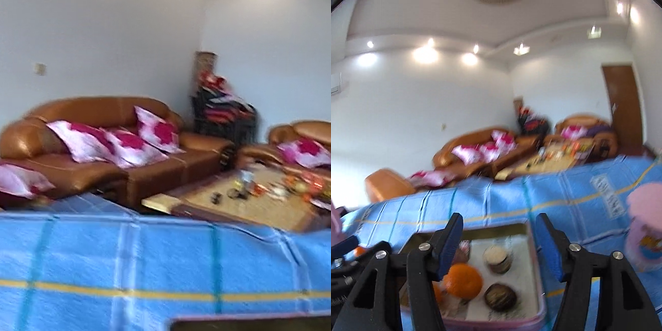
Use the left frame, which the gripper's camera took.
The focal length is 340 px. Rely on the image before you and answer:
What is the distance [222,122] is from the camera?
3835 millimetres

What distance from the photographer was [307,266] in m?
0.284

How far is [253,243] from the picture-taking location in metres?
0.305

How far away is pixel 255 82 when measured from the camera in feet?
13.706

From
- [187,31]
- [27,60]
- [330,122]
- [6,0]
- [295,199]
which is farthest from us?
[187,31]

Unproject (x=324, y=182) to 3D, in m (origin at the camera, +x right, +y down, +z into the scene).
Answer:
(0.997, 0.073, 1.965)

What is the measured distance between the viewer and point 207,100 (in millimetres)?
3997

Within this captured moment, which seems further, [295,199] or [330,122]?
[330,122]

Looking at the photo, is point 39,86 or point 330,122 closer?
point 39,86

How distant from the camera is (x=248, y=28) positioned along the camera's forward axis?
4.161 meters

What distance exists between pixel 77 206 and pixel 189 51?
3.380 metres

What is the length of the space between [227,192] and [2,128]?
1715 mm

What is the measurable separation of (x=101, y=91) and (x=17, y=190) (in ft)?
6.699

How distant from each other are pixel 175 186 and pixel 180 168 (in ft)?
0.500

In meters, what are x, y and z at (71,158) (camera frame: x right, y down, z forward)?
(-0.614, -0.061, 2.163)

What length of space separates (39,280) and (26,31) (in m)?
2.584

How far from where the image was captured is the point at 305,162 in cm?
309.1

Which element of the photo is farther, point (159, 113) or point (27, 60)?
point (159, 113)

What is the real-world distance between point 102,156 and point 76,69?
1087 millimetres

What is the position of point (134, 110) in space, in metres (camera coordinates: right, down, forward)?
(-0.293, -0.516, 3.146)

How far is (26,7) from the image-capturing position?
7.469ft

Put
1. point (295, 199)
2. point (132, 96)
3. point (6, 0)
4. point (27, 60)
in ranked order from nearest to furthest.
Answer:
1. point (295, 199)
2. point (6, 0)
3. point (27, 60)
4. point (132, 96)

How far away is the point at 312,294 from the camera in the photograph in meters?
0.262
